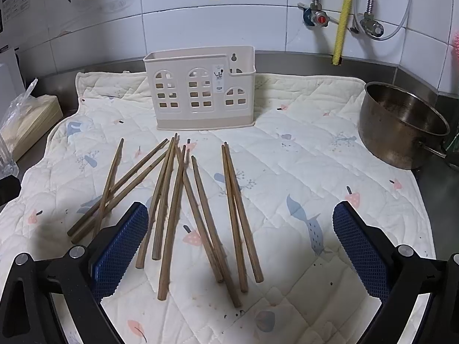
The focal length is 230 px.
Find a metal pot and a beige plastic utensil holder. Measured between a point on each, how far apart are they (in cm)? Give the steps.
Metal pot: at (402, 131), depth ≈ 28.4 cm
Beige plastic utensil holder: at (201, 87), depth ≈ 38.2 cm
Difference across the image ≈ 32.5 cm
Depth difference = 38.2 − 28.4 = 9.8 cm
Distance = √(difference across the image² + depth difference²) = √(32.5² + 9.8²) = 33.9 cm
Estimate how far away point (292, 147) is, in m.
0.380
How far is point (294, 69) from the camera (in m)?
0.491
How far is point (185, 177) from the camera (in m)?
0.316
